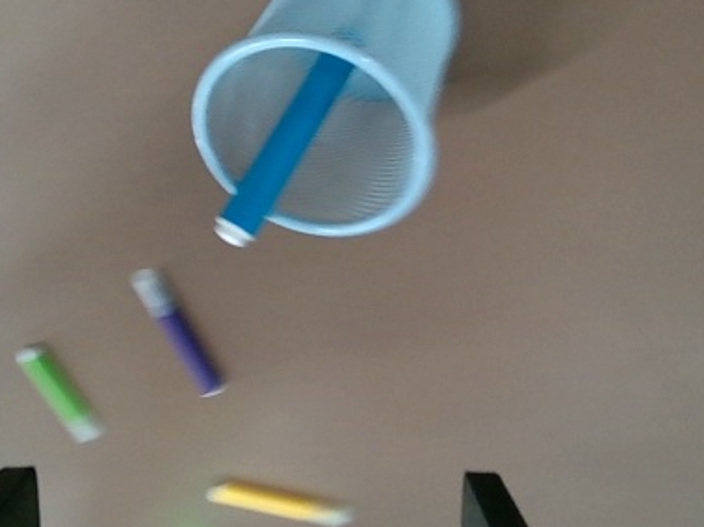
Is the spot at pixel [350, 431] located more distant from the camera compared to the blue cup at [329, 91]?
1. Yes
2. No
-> 1
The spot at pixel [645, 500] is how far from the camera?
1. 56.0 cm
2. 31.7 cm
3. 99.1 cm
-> 1
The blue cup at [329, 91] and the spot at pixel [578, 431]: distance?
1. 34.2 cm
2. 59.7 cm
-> 1
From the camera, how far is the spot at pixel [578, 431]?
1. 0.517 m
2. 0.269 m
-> 1
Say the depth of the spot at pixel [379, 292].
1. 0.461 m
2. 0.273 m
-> 1
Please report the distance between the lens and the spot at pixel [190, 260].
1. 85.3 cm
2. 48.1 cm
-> 2
